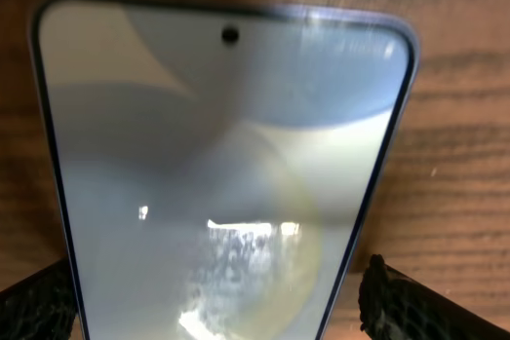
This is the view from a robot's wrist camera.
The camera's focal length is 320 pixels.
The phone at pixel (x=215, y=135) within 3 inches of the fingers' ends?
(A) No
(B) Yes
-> B
